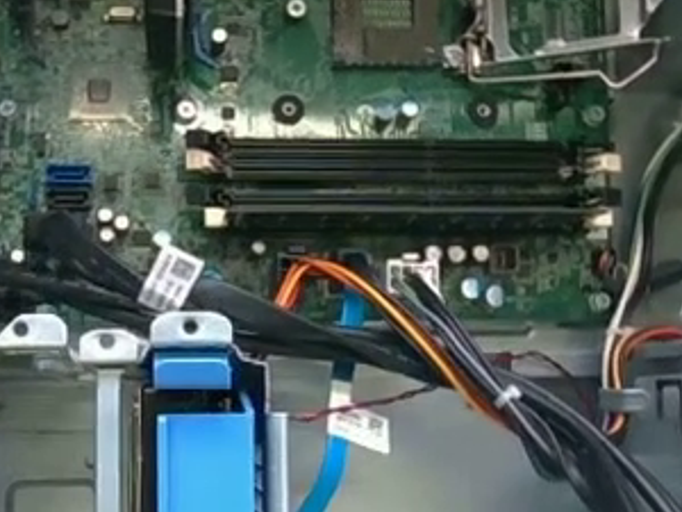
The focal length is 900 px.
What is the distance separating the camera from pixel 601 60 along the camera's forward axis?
0.365 meters

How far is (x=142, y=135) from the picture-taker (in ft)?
1.105

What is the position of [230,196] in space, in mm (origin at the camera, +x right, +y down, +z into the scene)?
(-40, -21, 327)

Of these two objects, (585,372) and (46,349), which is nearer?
(46,349)

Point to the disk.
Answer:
[201, 467]

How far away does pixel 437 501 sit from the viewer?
35.7 cm

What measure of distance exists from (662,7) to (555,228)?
0.085 metres

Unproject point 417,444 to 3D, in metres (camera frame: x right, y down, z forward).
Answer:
(0.030, 0.075, 0.359)

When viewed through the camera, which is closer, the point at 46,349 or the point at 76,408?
the point at 46,349

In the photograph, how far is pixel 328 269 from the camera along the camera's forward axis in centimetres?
30.8

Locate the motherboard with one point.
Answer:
(383, 35)

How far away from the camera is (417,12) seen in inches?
14.37

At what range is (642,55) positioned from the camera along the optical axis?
0.357 metres

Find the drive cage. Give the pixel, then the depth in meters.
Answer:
[30, 492], 0.321 meters

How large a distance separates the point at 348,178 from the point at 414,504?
0.129m

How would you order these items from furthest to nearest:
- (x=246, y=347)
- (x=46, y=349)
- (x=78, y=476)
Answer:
(x=78, y=476), (x=246, y=347), (x=46, y=349)

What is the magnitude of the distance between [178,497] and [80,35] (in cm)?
21.4

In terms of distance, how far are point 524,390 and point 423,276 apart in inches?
2.07

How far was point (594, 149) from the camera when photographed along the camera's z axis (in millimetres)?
361

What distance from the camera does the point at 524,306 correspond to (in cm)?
35.7
